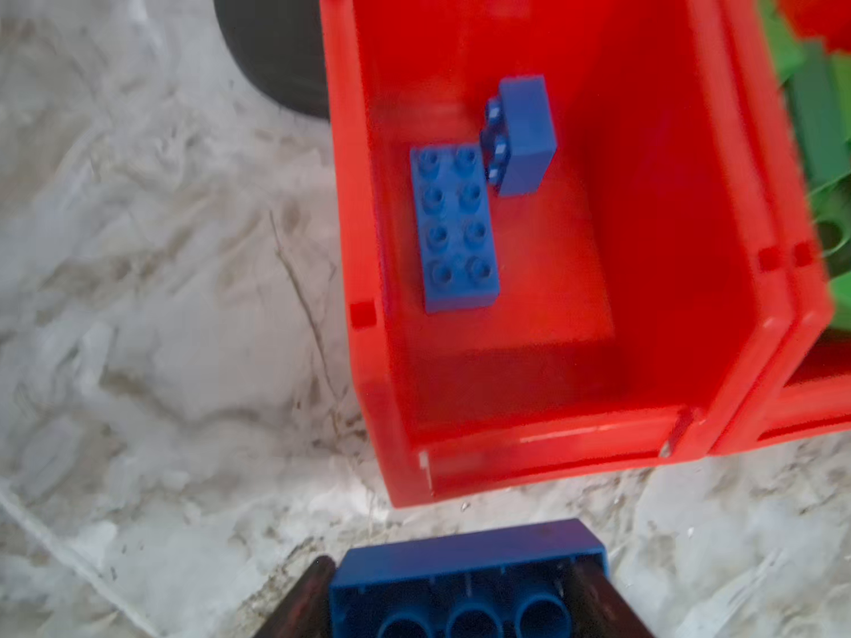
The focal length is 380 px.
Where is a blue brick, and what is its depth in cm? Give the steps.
Position in the image: (446, 167)
Edge pixels: (417, 231), (490, 223)
Apparent span = √((490 - 417)² + (231 - 223)²) = 73 px
True span ≈ 3.1 cm
Distance = focal length · true span / apparent span = 380 · 3.1 / 73 = 16.1 cm
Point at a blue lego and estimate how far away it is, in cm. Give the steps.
Position in the image: (519, 134)
Edge pixels: (480, 141), (554, 129)
Apparent span = √((554 - 480)² + (141 - 129)²) = 75 px
True span ≈ 3.4 cm
Distance = focal length · true span / apparent span = 380 · 3.4 / 75 = 17.2 cm
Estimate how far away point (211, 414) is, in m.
0.168
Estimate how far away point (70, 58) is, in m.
0.185
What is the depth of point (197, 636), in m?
0.157
